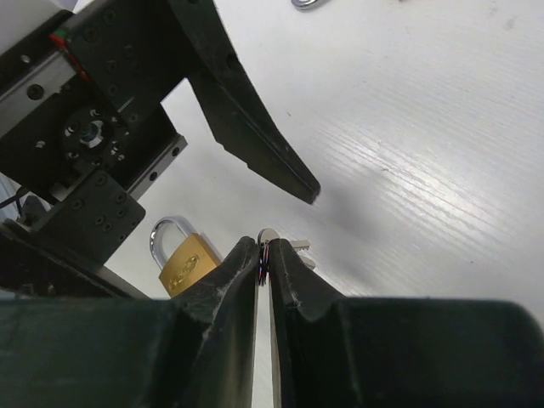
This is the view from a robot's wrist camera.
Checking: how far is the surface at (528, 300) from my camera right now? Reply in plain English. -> 21.0 centimeters, roughly.
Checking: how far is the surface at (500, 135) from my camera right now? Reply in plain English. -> 23.1 centimeters, roughly.
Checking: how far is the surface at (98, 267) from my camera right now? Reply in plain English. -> 14.5 centimeters, roughly.
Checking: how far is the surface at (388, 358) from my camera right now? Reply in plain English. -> 2.9 centimeters, roughly.
